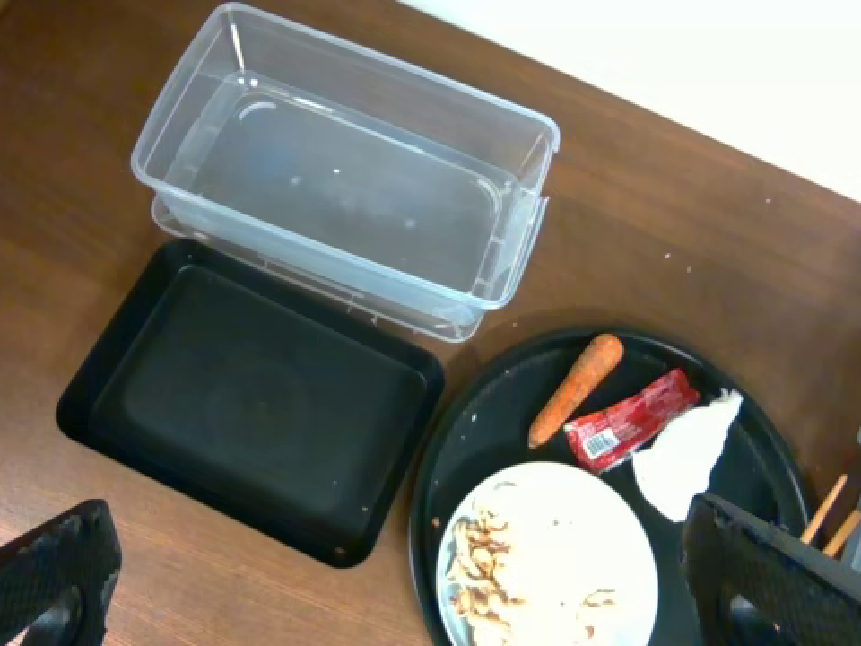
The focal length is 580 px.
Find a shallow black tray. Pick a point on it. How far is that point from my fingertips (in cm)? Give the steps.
Where the fingertips would meet: pixel (400, 531), depth ≈ 9.5 cm
Shallow black tray: pixel (262, 404), depth ≈ 50.5 cm
Ahead = object depth - fingertip depth = 50.5 - 9.5 = 41.0 cm
Right of the fingertips ≈ -12.3 cm
Down from the fingertips ≈ 3.5 cm
Straight-line distance = sqrt(ahead^2 + right^2 + down^2) = sqrt(41.0^2 + (-12.3)^2 + 3.5^2) = 42.9 cm
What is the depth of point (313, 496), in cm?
48.9
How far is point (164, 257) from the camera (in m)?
0.52
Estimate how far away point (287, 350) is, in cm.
52.1
